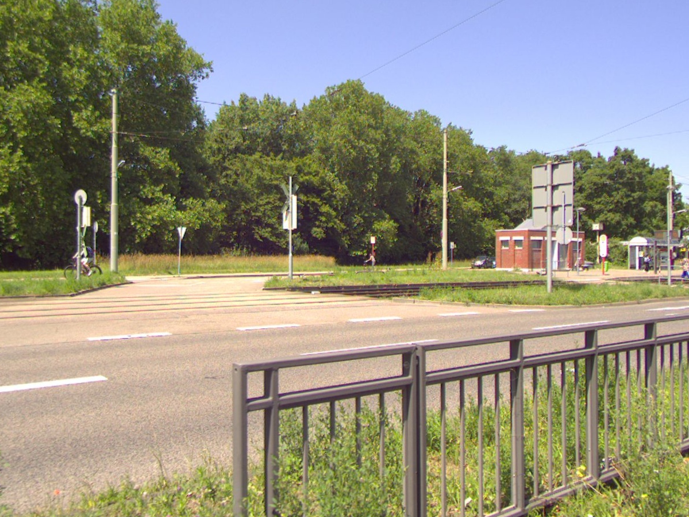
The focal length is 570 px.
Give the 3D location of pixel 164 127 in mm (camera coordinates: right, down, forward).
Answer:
(-15262, -10662, 46420)

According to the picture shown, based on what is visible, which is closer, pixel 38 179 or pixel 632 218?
pixel 38 179

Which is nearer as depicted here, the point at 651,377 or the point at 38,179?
the point at 651,377

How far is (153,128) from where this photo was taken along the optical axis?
149ft

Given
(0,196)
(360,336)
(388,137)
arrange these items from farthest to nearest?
(388,137)
(0,196)
(360,336)

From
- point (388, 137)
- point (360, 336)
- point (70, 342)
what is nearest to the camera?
point (70, 342)

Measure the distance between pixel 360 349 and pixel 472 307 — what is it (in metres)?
8.02

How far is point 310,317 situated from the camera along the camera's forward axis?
12675mm

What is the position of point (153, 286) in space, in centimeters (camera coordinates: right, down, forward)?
(-720, 100, 2063)

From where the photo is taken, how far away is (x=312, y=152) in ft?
224

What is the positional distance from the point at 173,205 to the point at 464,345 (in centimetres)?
3969

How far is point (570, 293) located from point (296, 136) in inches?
2132

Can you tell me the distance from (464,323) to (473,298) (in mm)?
5744

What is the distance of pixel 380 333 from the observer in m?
10.7

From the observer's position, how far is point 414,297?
708 inches

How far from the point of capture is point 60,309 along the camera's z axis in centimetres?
1235

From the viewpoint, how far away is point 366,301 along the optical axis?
16.5 m

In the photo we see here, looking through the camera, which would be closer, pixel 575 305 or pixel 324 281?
pixel 575 305

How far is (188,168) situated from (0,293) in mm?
34957

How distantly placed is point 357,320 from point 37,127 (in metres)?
28.8

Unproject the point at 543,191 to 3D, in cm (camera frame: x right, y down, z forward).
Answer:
(681, -223, 2061)

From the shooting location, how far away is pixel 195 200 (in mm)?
44890

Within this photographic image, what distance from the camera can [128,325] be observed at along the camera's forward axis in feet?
34.5
